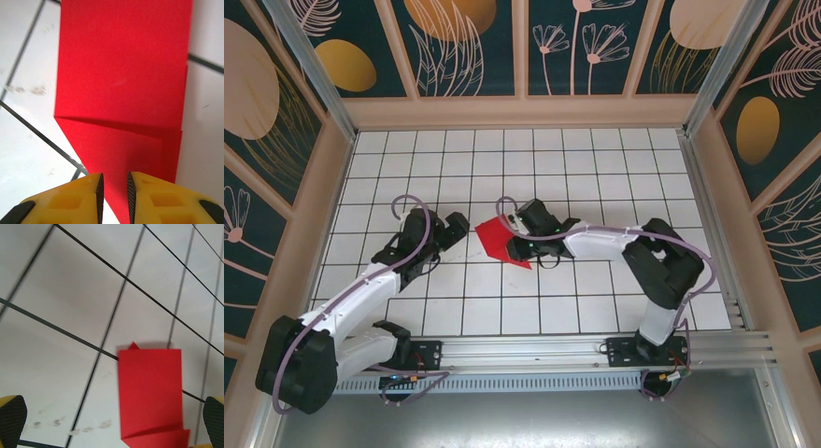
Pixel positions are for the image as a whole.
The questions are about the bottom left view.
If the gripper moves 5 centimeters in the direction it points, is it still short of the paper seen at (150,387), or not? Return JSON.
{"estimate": true}

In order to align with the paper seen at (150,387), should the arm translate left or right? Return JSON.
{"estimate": "right"}

